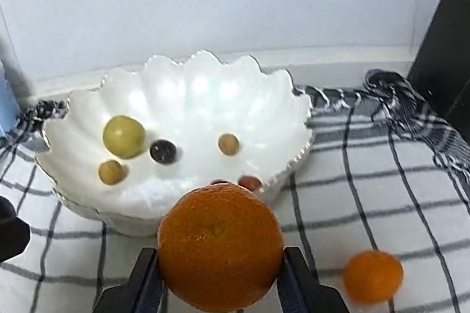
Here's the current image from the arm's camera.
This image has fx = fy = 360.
In distance from the camera, the orange at pixel [219, 241] compared with the white scalloped bowl at pixel [190, 103] is closer.
The way the white scalloped bowl at pixel [190, 103] must go, vertically in the frame, to land at the orange at pixel [219, 241] is down.
